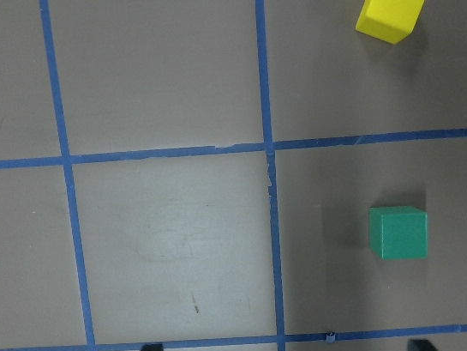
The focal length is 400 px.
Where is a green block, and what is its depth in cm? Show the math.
Position in the image: (398, 227)
Edge pixels: (369, 232), (427, 232)
Size in pixels = 427 - 369 = 58 px
True size: about 6.2 cm
Depth = focal length * true size / size in pixels = 400 * 6.2 / 58 = 42.8 cm
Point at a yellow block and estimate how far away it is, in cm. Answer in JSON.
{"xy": [389, 21], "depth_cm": 39.0}
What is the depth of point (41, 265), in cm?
48.9
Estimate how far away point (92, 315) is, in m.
0.498
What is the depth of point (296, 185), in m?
0.466
